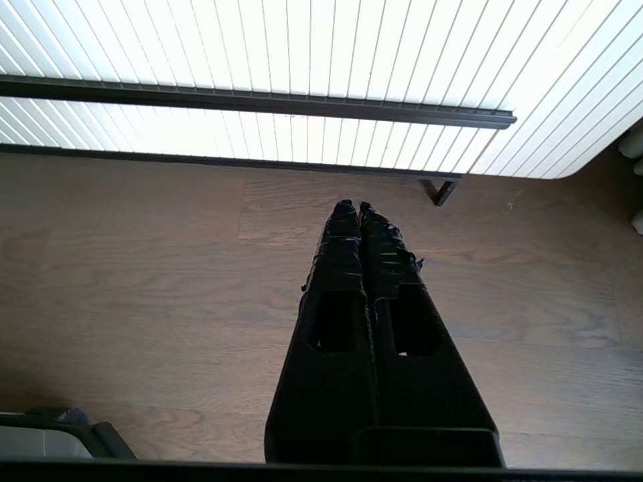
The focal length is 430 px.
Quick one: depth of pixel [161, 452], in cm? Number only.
60.4
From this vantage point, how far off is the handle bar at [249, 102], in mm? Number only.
491
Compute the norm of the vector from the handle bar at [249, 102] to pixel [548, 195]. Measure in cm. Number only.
55.5
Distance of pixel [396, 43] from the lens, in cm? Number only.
41.0
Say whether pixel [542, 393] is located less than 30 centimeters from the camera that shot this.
No.
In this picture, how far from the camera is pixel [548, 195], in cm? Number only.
75.8
